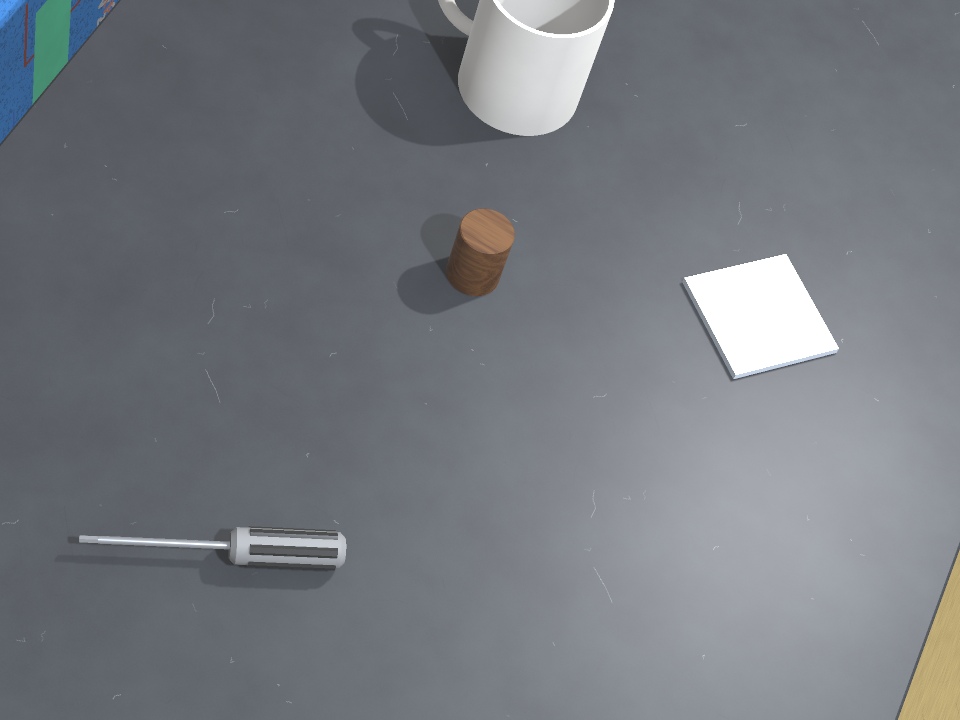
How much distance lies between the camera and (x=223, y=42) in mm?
1339

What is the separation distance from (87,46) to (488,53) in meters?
0.252

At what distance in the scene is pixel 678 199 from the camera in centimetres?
134.4

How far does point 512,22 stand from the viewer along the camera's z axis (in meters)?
1.270

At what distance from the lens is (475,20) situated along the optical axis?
1.314 metres

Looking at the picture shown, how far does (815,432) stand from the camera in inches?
49.78

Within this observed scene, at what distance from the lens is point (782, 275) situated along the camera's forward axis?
1320 millimetres

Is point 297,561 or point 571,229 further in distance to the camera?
point 571,229

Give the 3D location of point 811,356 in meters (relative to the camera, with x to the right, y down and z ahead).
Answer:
(0.205, -0.002, 1.291)

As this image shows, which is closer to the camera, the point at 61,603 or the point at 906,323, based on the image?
the point at 61,603

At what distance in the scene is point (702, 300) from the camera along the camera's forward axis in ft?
4.253

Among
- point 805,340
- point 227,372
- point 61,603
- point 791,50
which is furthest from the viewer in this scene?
point 791,50

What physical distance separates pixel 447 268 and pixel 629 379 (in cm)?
12.9

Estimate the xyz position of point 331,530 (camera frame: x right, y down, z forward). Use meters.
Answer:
(-0.081, 0.093, 1.145)

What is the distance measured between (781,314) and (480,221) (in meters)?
0.204

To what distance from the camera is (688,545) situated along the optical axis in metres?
1.203

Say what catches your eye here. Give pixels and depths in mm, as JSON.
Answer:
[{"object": "tile", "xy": [760, 316], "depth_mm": 1299}]

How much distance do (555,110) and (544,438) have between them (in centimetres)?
23.3
